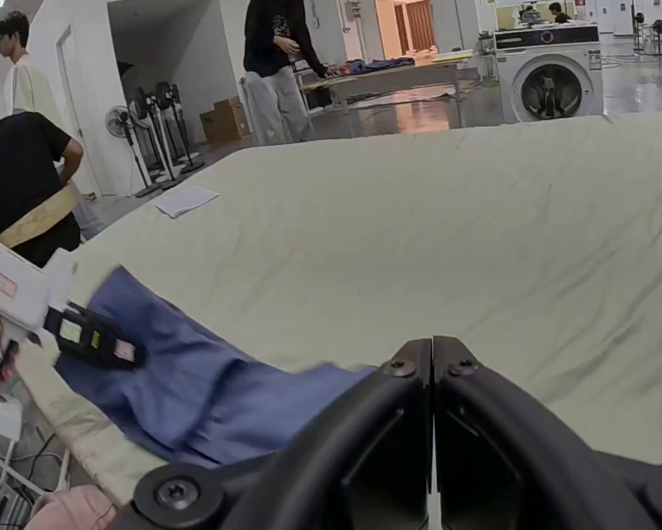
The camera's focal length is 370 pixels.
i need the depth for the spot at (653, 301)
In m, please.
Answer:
0.284 m
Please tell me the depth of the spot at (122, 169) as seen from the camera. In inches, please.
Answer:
160.2 in
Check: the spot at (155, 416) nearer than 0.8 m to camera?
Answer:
Yes
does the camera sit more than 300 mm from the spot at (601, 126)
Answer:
Yes
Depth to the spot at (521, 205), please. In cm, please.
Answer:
53.1 cm
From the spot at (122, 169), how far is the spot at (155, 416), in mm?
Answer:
4560 mm
